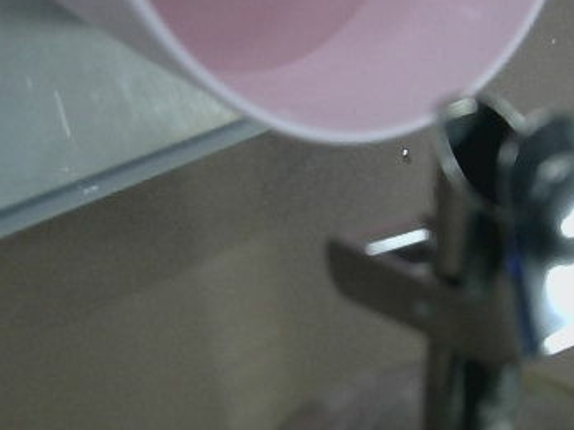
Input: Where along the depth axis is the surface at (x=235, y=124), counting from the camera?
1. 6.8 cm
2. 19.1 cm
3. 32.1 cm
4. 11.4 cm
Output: 2
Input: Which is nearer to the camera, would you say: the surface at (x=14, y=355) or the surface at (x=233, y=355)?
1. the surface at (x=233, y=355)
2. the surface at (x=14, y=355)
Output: 2
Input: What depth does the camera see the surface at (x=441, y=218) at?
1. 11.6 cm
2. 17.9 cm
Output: 1
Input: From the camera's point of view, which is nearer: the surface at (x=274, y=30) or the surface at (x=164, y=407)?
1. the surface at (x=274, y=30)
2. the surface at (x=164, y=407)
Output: 1
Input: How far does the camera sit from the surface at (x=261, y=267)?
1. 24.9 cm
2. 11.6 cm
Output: 1
